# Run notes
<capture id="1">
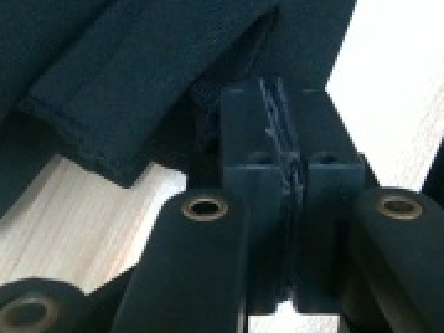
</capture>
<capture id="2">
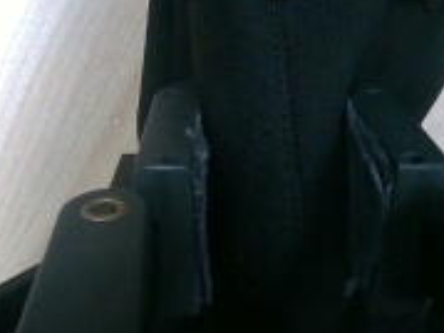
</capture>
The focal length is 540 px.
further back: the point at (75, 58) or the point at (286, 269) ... The point at (75, 58).
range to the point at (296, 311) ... 10.2 centimetres.
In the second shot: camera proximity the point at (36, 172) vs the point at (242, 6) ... The point at (242, 6).
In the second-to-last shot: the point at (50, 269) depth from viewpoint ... 16.4 centimetres.
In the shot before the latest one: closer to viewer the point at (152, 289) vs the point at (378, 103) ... The point at (152, 289).
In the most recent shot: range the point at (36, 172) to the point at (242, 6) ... 11.4 centimetres.
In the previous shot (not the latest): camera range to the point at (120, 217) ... 16.8 centimetres.
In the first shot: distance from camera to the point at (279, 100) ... 10.9 centimetres.
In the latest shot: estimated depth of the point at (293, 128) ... 9.4 centimetres.
